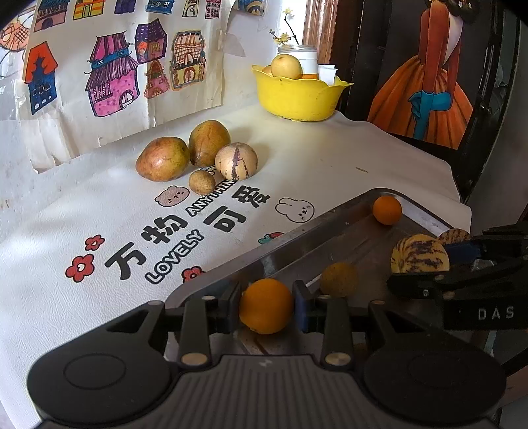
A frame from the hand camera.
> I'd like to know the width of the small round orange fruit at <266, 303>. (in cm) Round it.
about 3cm
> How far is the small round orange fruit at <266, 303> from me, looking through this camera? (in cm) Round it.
about 13cm
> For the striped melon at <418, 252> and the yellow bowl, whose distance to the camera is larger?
the yellow bowl
